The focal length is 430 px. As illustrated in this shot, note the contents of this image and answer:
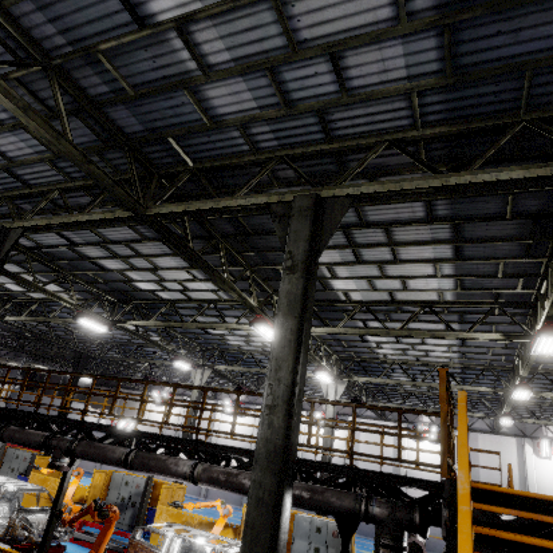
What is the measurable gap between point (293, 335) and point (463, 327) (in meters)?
11.1

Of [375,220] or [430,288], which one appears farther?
[430,288]

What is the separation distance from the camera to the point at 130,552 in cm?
1167

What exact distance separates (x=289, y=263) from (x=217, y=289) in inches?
359

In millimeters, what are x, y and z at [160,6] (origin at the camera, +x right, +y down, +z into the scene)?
(-1531, -3558, 5421)

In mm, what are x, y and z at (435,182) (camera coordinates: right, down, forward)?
(2326, -1389, 6324)

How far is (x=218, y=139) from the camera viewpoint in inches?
305

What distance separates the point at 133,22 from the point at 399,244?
7266 mm

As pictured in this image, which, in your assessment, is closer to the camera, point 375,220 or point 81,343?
point 375,220

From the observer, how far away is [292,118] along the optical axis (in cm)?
700

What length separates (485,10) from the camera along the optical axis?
4.91m

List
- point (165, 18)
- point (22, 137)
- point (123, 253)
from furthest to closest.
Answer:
point (123, 253), point (22, 137), point (165, 18)

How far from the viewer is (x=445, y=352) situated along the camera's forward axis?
18.1 meters

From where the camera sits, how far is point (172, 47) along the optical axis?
5995 millimetres

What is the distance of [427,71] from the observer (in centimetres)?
584

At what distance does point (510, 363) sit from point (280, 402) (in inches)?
634

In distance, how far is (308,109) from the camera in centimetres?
666

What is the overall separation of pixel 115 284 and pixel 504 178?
14.2 m

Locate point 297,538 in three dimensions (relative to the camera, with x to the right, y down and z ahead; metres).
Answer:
(0.81, 10.28, 17.35)

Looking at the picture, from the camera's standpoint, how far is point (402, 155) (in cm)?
749

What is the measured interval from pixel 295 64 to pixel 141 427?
117 feet

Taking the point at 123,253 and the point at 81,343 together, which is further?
the point at 81,343

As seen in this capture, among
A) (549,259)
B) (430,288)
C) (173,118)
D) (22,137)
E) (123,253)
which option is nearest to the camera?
(173,118)
